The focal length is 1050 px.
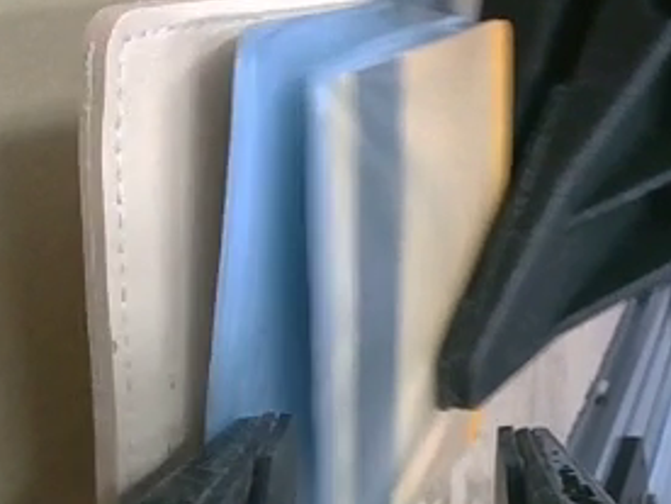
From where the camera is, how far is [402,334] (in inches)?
6.54

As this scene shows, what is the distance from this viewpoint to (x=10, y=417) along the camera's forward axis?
6.01 inches

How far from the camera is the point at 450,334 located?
7.14 inches

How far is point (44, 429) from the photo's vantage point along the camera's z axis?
6.25 inches

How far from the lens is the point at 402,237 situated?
6.28 inches

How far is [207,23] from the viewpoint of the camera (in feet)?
0.450

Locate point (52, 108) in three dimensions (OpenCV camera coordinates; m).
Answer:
(-0.042, -0.021, 0.163)

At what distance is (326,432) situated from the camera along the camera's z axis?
154 millimetres

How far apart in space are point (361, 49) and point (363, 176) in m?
0.018

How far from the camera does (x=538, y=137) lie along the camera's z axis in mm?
189

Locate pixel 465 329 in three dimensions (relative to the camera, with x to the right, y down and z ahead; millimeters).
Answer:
(23, 13, 180)

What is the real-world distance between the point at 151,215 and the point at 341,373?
0.124 feet

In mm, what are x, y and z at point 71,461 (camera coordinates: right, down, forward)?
(-39, 32, 163)

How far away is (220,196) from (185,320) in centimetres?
1.7

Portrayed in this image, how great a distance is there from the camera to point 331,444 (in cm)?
15.5
